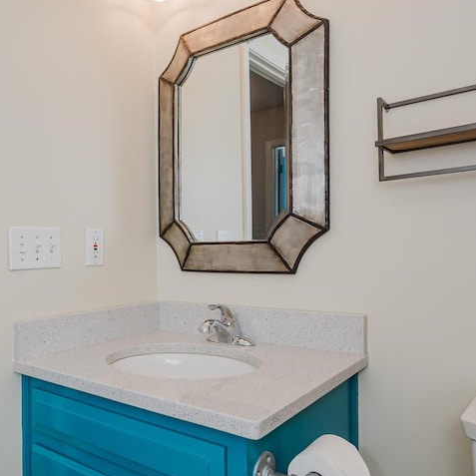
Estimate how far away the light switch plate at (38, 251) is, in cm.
128.6
